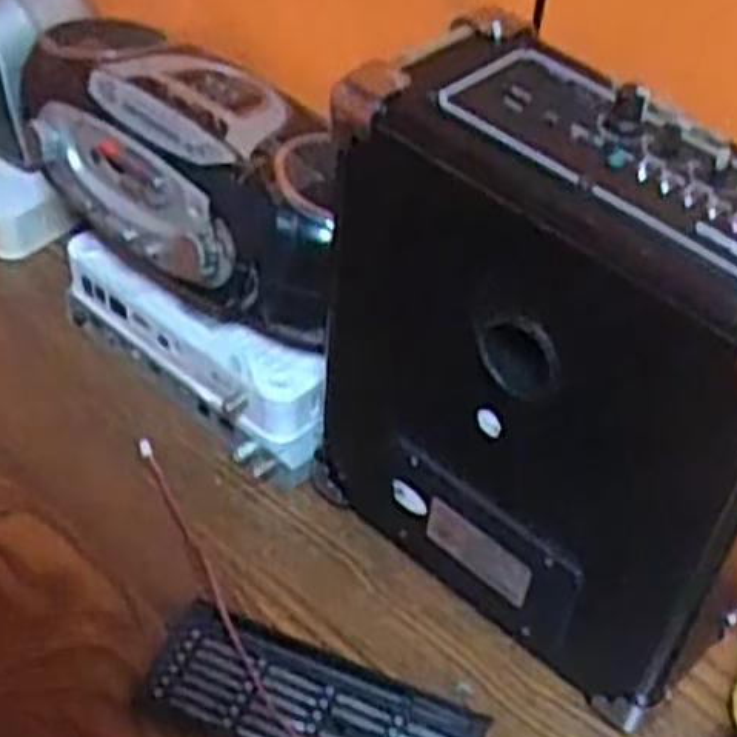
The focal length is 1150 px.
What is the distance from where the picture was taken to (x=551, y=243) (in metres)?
0.403

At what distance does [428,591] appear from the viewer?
0.557 m

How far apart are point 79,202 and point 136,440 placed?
0.129 m

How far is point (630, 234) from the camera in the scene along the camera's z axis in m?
0.394

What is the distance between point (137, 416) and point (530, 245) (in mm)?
307

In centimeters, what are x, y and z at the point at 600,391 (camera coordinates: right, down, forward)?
(9.0, 0.9, 44.5)

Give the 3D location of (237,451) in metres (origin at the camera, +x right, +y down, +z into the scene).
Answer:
(-0.070, 0.044, 0.616)

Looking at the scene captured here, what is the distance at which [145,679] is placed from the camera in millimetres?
524

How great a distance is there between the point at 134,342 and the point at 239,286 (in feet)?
0.346

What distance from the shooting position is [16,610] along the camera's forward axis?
0.573 m

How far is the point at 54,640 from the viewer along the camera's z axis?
55.7 cm

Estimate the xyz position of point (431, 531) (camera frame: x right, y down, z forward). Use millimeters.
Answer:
(30, 77, 541)

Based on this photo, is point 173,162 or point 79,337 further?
point 79,337

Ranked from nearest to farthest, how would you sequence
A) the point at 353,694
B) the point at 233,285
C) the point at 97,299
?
the point at 353,694 < the point at 233,285 < the point at 97,299

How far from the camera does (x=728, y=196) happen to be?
0.397m

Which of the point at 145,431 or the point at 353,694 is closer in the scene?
the point at 353,694

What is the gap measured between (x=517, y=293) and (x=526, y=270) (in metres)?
0.014

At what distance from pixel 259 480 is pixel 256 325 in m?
0.082

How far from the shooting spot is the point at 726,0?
0.548 m

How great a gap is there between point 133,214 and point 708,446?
310mm

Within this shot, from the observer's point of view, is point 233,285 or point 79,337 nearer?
point 233,285

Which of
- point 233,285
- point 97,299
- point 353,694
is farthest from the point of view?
point 97,299

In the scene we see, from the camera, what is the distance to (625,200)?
398mm
